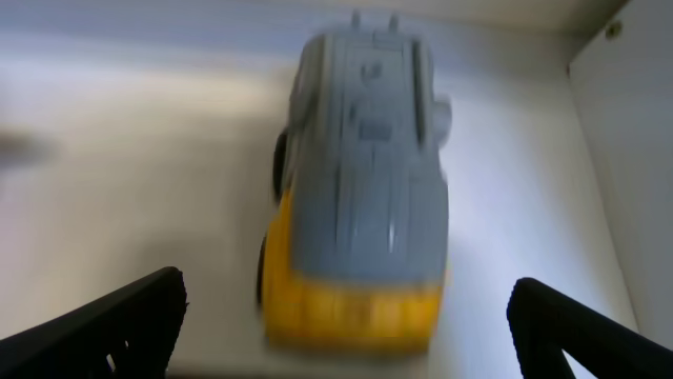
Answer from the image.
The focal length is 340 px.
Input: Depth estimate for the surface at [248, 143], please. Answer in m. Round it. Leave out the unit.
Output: 0.16
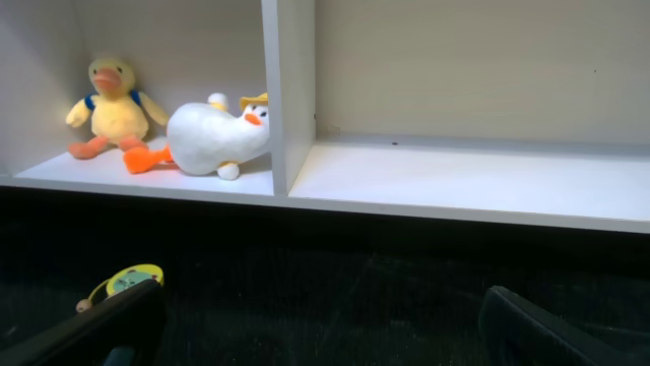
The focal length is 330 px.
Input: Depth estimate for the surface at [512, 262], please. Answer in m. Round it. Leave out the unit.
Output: 0.37
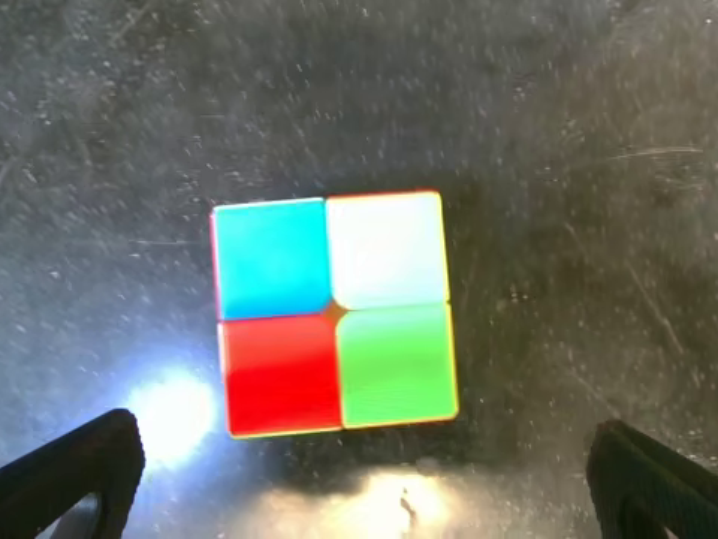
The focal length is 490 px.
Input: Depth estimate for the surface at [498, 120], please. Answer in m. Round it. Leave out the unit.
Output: 0.16
